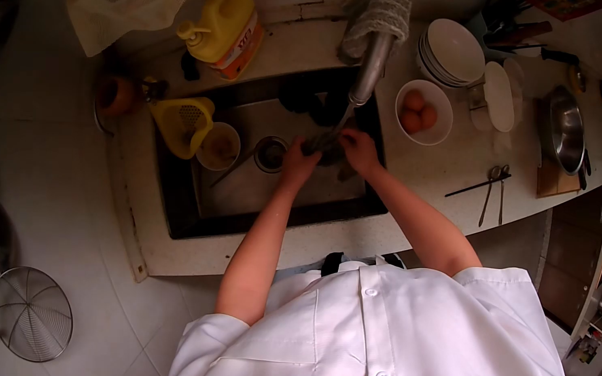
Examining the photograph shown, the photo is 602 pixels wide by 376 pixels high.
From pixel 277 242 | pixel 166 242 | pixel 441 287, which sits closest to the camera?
pixel 441 287

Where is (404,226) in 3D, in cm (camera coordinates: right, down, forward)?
(16.8, 6.1, 37.4)

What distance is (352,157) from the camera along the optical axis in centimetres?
46.3

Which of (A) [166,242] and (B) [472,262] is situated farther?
(A) [166,242]

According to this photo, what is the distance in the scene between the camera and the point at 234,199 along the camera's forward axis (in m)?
0.772

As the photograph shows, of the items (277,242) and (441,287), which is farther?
(277,242)

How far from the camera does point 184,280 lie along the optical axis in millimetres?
843

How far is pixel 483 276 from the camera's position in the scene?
0.232 meters

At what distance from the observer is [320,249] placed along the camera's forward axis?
55.7cm

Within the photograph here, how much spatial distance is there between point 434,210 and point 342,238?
253 mm

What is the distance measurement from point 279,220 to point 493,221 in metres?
0.602

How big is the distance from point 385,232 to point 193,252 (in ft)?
1.543

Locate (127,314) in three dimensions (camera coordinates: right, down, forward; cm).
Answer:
(-44.8, 32.4, 46.1)

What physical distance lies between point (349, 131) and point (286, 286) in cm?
32.4

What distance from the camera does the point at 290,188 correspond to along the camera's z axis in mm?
450

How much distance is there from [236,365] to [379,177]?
0.362m

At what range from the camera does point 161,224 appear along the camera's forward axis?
0.558 m

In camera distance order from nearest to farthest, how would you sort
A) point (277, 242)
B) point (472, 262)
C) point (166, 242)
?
point (472, 262), point (277, 242), point (166, 242)

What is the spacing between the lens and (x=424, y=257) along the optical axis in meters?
0.327

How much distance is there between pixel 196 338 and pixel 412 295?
0.774ft

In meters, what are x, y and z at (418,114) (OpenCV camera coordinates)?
(0.252, -0.159, 0.477)

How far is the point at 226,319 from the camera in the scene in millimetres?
258
